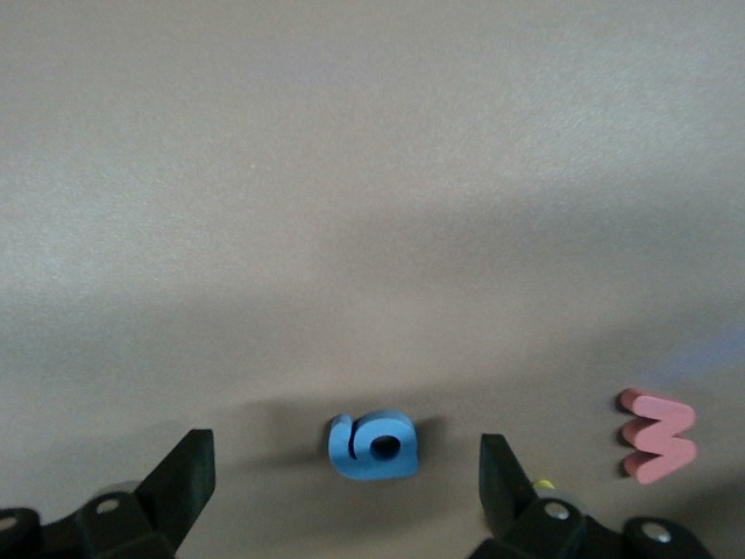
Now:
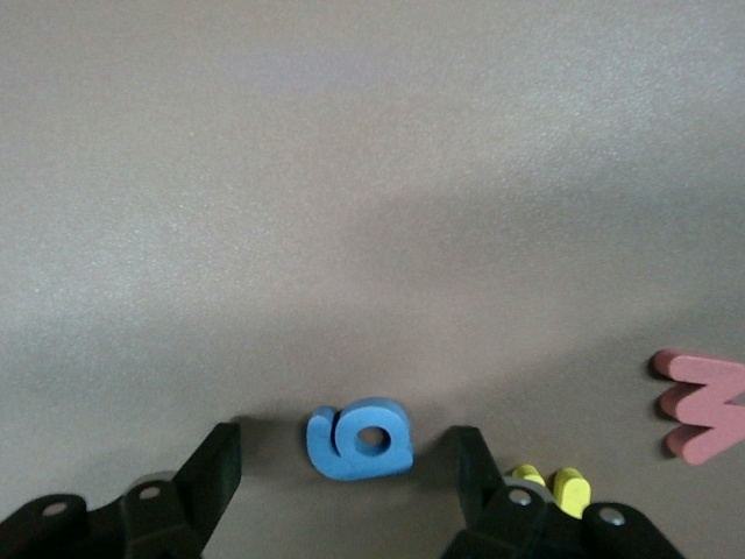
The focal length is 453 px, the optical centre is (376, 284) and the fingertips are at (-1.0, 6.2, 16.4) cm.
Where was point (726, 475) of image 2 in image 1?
[667, 494]
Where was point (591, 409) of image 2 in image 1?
[567, 433]
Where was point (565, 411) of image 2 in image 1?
[545, 433]
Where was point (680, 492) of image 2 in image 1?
[630, 505]
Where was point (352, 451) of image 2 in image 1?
[367, 455]
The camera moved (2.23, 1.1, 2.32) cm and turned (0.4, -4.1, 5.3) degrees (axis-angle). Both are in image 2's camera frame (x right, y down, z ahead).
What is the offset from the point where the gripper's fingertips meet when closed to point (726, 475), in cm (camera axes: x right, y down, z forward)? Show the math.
Same point in image 1: (667, 494)
Lens distortion: small, but the shift is too small to rely on once the turn is undone
Estimated depth ≈ 14.8 cm
Right of the camera ≈ 11.6 cm
Down from the camera ≈ 6.3 cm
Offset = (right, down, depth) − fingertips = (11.6, 6.3, 14.8) − (-1.0, 6.2, 16.4) = (12.6, 0.1, -1.6) cm
Would closing now pinch that exact spot? no
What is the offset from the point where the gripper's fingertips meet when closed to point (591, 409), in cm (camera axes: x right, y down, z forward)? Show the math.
Same point in image 1: (567, 433)
Lens distortion: small
Without the rotation = (567, 433) rotated by (-0.4, 4.1, -5.3) degrees = (621, 421)
Shift in x = 621 − 591 = 30 px
Pixels from centre = 621 − 376 = 245 px
Depth = (focal length × move right − pixels from centre × move ahead) / shift = (453 × 2.23 − 245 × 2.32) / 30 = (1010.19 − 568.4) / 30 = 441.79 / 30 = 14.7 cm
Right of the camera = (x − centre x) × depth / focal length = (591 − 376) × 14.7 / 453 = 7.0 cm
Down from the camera = (y − centre y) × depth / focal length = (409 − 284) × 14.7 / 453 = 4.1 cm
Offset = (right, down, depth) − fingertips = (7.0, 4.1, 14.7) − (-1.0, 6.2, 16.4) = (8.0, -2.1, -1.7) cm
Would closing now pinch that exact spot? no
